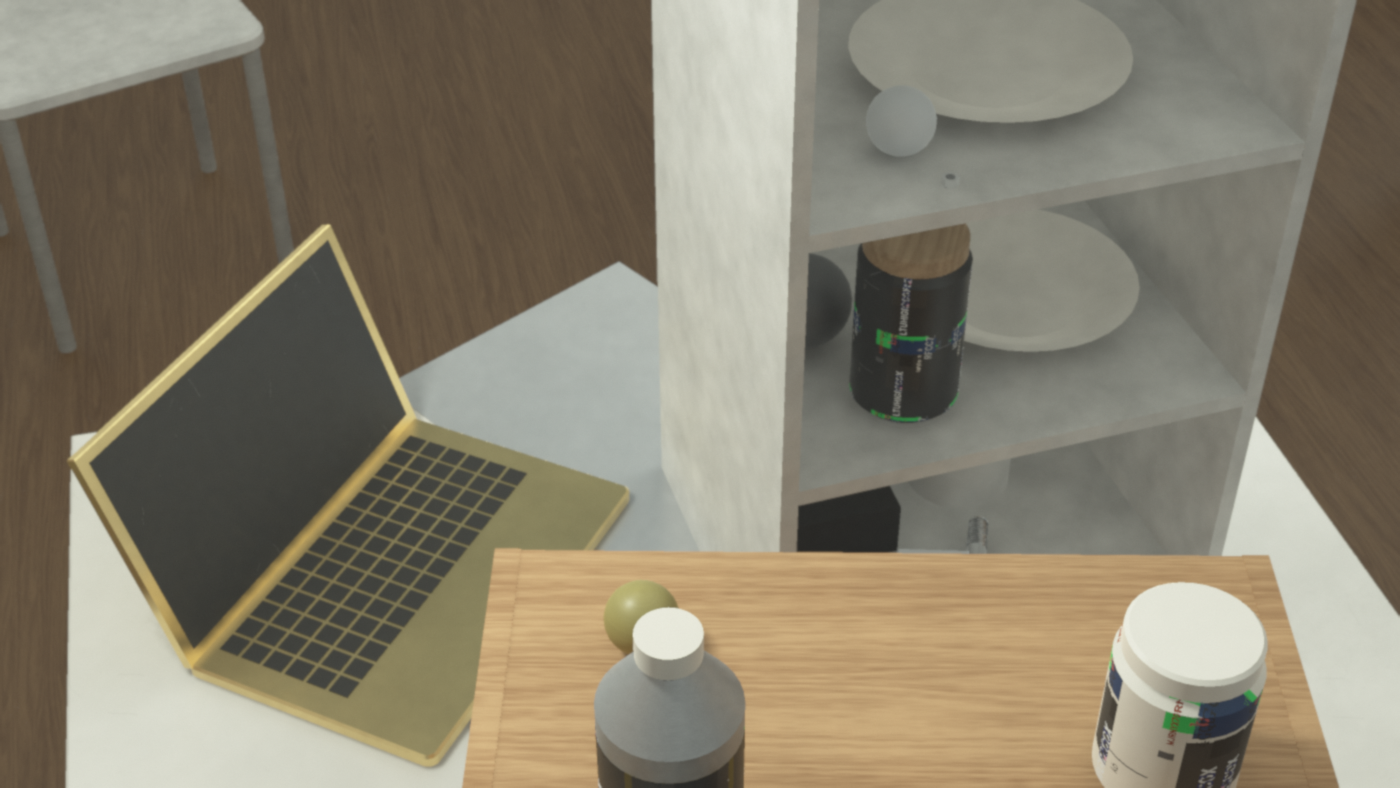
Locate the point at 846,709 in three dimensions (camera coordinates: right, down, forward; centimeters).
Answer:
(7.4, 16.0, 96.9)

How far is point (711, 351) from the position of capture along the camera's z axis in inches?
52.36

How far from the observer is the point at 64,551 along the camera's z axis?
2.71 meters

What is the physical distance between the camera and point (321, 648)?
1.40 meters

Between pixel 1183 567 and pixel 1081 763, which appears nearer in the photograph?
pixel 1081 763

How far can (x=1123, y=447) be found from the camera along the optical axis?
150.8cm

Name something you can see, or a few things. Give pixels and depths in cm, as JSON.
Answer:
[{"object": "jar", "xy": [910, 323], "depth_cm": 122.3}, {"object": "bottle", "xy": [670, 711], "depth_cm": 81.4}]

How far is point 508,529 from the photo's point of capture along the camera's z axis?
149.7 cm

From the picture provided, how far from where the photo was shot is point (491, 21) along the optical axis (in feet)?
12.74

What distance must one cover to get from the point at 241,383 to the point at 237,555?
0.13 meters

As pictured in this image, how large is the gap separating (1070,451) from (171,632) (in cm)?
72.2

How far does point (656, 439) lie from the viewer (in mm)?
1596

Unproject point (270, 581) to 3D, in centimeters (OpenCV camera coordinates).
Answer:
(-32.7, 14.3, 145.4)

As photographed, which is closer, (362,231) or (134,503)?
(134,503)

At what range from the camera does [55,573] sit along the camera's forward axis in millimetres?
2675

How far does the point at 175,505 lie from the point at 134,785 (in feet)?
0.65

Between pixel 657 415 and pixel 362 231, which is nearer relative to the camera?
pixel 657 415

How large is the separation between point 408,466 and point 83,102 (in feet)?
7.80
